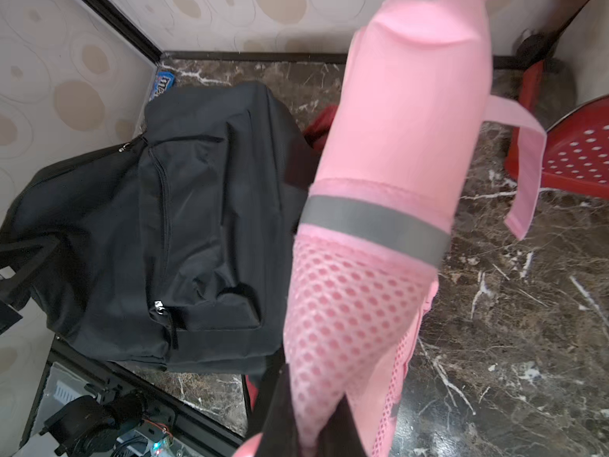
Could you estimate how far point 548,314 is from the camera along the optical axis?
372 mm

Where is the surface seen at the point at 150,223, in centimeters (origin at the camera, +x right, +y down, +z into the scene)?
(-21.8, -0.6, 37.4)

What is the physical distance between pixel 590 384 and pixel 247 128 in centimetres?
56.6

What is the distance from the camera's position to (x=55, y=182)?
1.114 ft

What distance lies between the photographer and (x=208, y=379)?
53.0cm

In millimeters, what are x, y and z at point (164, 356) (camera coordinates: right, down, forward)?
(-186, 159, 352)

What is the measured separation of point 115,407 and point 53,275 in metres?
0.325

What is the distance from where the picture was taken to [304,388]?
7.0 cm

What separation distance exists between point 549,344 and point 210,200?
515 mm

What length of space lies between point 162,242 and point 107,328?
126 mm

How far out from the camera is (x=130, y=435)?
1.782 ft

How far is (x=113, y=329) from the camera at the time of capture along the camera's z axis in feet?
1.172

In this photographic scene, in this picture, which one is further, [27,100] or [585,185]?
[27,100]

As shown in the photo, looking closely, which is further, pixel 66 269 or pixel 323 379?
pixel 66 269

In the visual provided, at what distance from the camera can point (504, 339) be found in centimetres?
38.5

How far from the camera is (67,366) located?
0.651 meters
